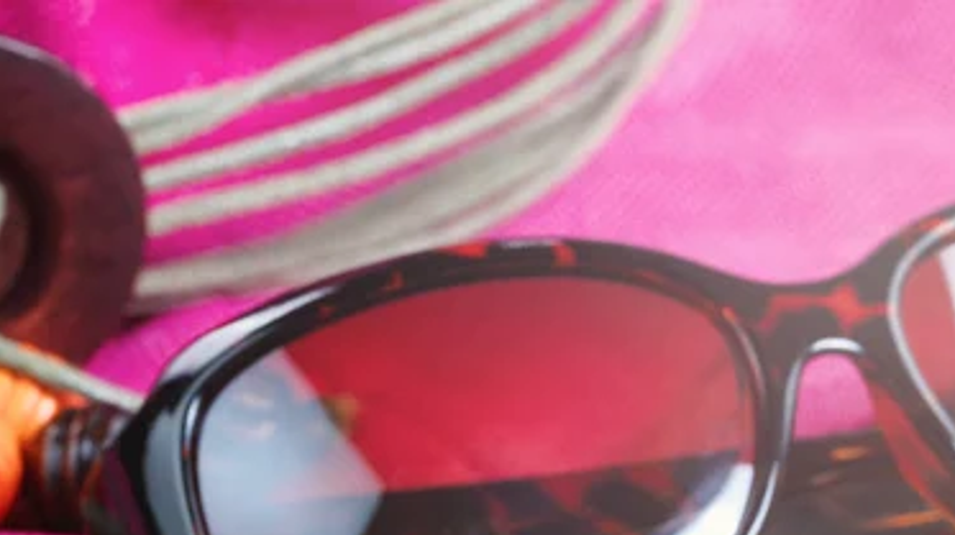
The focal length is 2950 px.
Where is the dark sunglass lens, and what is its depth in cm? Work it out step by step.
Position in the image: (474, 439)
Edge pixels: (203, 490), (746, 387)
Span in the image = √((746 − 203)² + (490 − 387)²) = 553 px
Physical span ≈ 5.5 cm
Distance = focal length × physical span ÷ span in the image = 2950 × 5.5 ÷ 553 = 29.3 cm
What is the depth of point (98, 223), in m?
0.317
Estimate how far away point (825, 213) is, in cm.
35.2
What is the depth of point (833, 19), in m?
0.357
